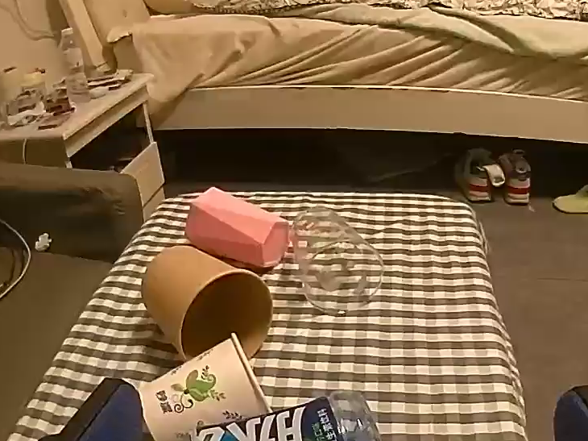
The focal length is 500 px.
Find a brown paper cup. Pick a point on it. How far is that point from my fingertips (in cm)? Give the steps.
Where the fingertips would meet: at (355, 378), depth ~ 12.9 cm
Brown paper cup: at (236, 309), depth ~ 40.4 cm
Ahead = object depth - fingertip depth = 40.4 - 12.9 = 27.5 cm
Right of the fingertips ~ -9.7 cm
Down from the fingertips ~ 2.1 cm
Total distance = sqrt(ahead**2 + right**2 + down**2) = sqrt(27.5**2 + (-9.7)**2 + 2.1**2) = 29.2 cm
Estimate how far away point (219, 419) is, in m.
0.298
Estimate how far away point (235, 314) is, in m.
0.405
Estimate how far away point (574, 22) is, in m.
1.273
